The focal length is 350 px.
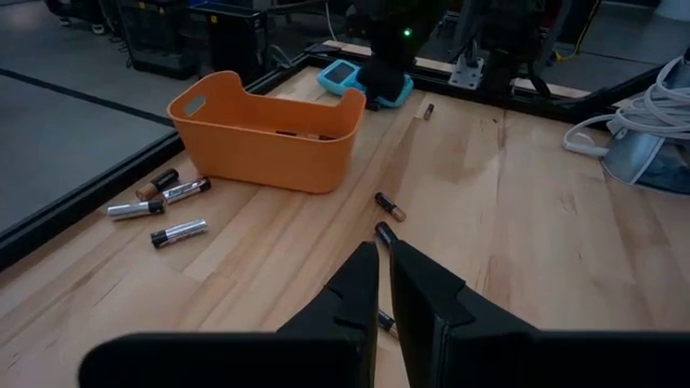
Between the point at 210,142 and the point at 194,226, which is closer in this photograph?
the point at 194,226

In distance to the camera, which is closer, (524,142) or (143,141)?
(524,142)

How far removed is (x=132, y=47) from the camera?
2603mm

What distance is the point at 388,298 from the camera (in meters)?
0.300

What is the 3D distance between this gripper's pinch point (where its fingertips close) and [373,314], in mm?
41

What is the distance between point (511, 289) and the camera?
0.316 meters

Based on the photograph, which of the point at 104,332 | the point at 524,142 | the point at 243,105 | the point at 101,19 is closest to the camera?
the point at 104,332

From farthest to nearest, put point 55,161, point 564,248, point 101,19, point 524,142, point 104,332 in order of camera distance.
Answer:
point 101,19, point 55,161, point 524,142, point 564,248, point 104,332

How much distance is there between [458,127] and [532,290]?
30.3 centimetres

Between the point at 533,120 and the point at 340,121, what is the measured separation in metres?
0.352

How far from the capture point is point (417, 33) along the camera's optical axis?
450 millimetres

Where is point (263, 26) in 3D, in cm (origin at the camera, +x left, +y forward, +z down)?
(53.7, 223.0, -109.6)

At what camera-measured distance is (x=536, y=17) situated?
533 millimetres

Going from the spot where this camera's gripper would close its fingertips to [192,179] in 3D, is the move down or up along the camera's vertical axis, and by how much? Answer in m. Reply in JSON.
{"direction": "up", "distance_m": 0.039}

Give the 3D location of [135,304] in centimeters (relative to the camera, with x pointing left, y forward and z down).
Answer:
(17.0, 27.8, 8.6)

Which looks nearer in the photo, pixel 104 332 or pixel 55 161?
pixel 104 332

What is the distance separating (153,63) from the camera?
2599 millimetres

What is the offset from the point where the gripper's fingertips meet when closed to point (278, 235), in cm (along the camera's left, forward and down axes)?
(7.8, 23.7, 1.9)

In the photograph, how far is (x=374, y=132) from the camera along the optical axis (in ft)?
1.697

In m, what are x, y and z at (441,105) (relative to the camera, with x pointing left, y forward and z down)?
(-0.164, 0.607, -0.160)

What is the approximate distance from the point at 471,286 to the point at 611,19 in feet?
20.525

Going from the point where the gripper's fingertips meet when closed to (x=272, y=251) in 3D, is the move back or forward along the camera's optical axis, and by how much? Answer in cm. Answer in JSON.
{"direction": "forward", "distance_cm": 22.1}

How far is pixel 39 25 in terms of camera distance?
3323 millimetres

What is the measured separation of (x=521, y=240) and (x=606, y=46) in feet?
15.187

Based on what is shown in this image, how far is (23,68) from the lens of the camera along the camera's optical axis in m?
2.590

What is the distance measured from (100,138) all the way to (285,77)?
183.5cm

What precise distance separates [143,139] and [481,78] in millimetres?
1933
